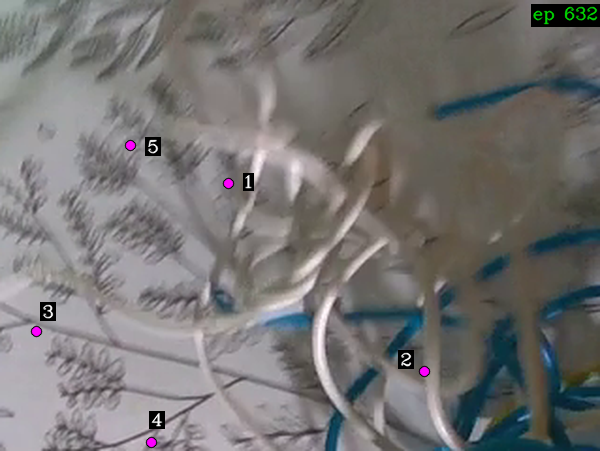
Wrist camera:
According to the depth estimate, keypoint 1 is 137 millimeters from the camera.
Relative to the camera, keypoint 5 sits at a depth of 143 millimeters.
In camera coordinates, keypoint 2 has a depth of 125 millimeters.
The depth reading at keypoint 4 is 140 millimeters.
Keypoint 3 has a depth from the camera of 149 millimeters.
